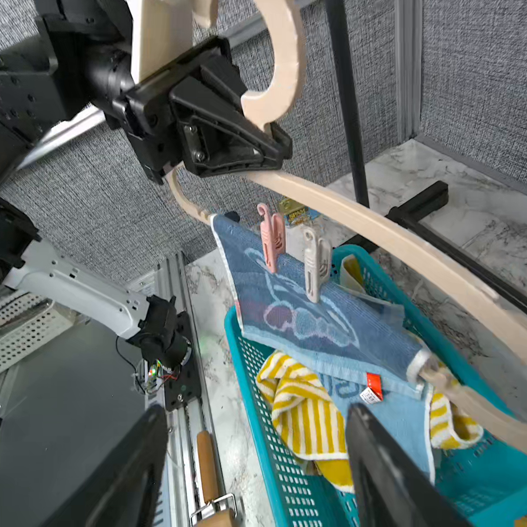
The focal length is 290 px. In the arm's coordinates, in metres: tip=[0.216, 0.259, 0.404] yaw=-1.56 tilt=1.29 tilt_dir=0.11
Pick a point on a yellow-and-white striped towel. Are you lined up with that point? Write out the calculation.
Yellow-and-white striped towel: at (307, 418)
Going straight down, the gripper lands: below the picture
Error right in the picture ≈ -0.042 m
Error up in the picture ≈ 0.116 m
Picture right, in the arm's axes = (cos(yaw), sin(yaw)) = (cos(-1.56), sin(-1.56)) = (0.011, -1.000)
Picture up, in the arm's axes = (-sin(yaw), cos(yaw)) = (1.000, 0.011)
Move = error right × picture right + error up × picture up = -0.042 × (0.011, -1.000) + 0.116 × (1.000, 0.011) = (0.116, 0.043) m
New position = tip + move = (0.216, 0.259) + (0.116, 0.043) = (0.332, 0.302) m
Distance to move = √(0.116² + 0.043²) = 0.124 m
Lined up (within 0.02 m)? 0.124 ≥ 0.02, so no
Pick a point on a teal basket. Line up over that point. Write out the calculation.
Teal basket: at (494, 484)
Going straight down, the gripper lands: below the picture
Error right in the picture ≈ 0.147 m
Error up in the picture ≈ 0.038 m
Picture right, in the arm's axes = (cos(yaw), sin(yaw)) = (cos(-1.56), sin(-1.56)) = (0.011, -1.000)
Picture up, in the arm's axes = (-sin(yaw), cos(yaw)) = (1.000, 0.011)
Move = error right × picture right + error up × picture up = 0.147 × (0.011, -1.000) + 0.038 × (1.000, 0.011) = (0.040, -0.147) m
New position = tip + move = (0.216, 0.259) + (0.040, -0.147) = (0.256, 0.112) m
Distance to move = √(0.040² + (-0.147)²) = 0.152 m
Lined up already (within 0.02 m)? 0.152 ≥ 0.02, so no
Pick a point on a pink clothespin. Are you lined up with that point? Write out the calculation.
Pink clothespin: at (269, 224)
Going straight down, the gripper lands: below the picture
Error right in the picture ≈ -0.010 m
Error up in the picture ≈ 0.171 m
Picture right, in the arm's axes = (cos(yaw), sin(yaw)) = (cos(-1.56), sin(-1.56)) = (0.011, -1.000)
Picture up, in the arm's axes = (-sin(yaw), cos(yaw)) = (1.000, 0.011)
Move = error right × picture right + error up × picture up = -0.010 × (0.011, -1.000) + 0.171 × (1.000, 0.011) = (0.171, 0.012) m
New position = tip + move = (0.216, 0.259) + (0.171, 0.012) = (0.387, 0.271) m
Distance to move = √(0.171² + 0.012²) = 0.171 m
Lined up (within 0.02 m)? 0.171 ≥ 0.02, so no
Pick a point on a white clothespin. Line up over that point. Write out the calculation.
White clothespin: at (316, 264)
Going straight down, the gripper lands: below the picture
Error right in the picture ≈ 0.022 m
Error up in the picture ≈ 0.134 m
Picture right, in the arm's axes = (cos(yaw), sin(yaw)) = (cos(-1.56), sin(-1.56)) = (0.011, -1.000)
Picture up, in the arm's axes = (-sin(yaw), cos(yaw)) = (1.000, 0.011)
Move = error right × picture right + error up × picture up = 0.022 × (0.011, -1.000) + 0.134 × (1.000, 0.011) = (0.134, -0.021) m
New position = tip + move = (0.216, 0.259) + (0.134, -0.021) = (0.350, 0.238) m
Distance to move = √(0.134² + (-0.021)²) = 0.136 m
Lined up already (within 0.02 m)? 0.136 ≥ 0.02, so no
